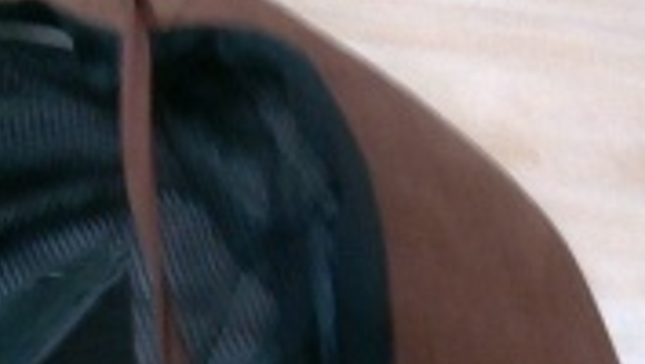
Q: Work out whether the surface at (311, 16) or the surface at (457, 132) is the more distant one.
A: the surface at (311, 16)
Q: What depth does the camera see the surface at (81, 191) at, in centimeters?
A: 25.8cm
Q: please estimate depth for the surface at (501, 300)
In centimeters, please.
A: 23.0cm
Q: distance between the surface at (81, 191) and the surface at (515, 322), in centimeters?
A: 14.2cm
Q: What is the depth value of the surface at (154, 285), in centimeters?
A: 22.7cm
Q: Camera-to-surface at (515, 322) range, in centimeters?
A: 22.6cm
